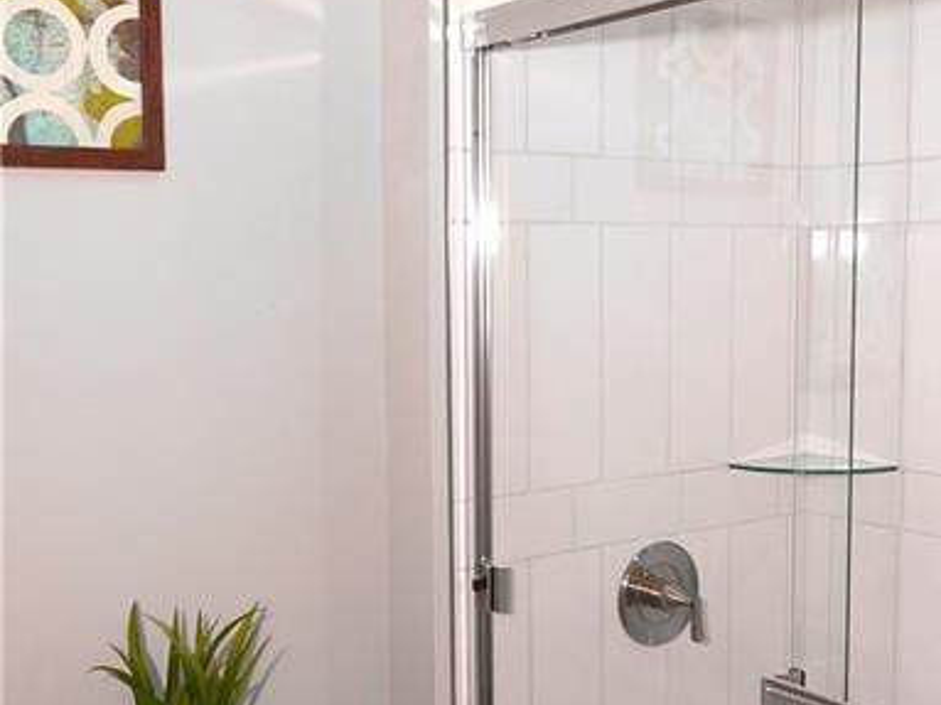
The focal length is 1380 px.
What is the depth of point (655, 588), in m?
1.854
